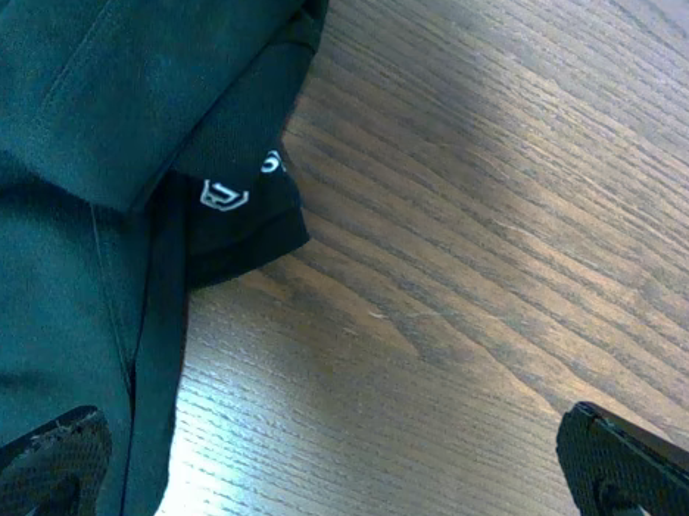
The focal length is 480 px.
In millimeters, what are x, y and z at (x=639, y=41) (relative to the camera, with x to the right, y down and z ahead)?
(146, -107, 237)

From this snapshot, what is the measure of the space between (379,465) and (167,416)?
3.42 inches

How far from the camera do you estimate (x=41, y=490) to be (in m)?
0.072

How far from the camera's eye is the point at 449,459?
20.2 cm

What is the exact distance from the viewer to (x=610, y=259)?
0.226 metres

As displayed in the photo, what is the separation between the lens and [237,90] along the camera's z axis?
166 mm

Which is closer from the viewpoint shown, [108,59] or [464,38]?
[108,59]

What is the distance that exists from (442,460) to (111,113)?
0.182m

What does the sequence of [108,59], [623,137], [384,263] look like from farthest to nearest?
[623,137] > [384,263] > [108,59]

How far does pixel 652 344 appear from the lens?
22.8cm

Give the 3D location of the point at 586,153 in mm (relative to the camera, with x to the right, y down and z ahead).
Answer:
(114, -49, 226)

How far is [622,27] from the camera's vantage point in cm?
23.5

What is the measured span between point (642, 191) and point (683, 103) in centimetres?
5.3

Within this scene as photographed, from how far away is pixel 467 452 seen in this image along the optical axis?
204mm

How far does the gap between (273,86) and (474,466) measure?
0.576ft

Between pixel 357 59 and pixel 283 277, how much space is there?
9.8 centimetres

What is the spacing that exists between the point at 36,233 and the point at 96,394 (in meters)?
0.058

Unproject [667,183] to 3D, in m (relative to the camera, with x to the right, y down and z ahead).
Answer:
(0.158, -0.037, 0.235)

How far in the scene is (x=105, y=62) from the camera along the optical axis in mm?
151

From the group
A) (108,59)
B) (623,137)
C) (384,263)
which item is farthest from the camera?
(623,137)

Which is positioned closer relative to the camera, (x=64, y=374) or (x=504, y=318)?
(x=64, y=374)

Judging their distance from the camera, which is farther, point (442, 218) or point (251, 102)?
point (442, 218)

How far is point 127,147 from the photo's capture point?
0.150 m
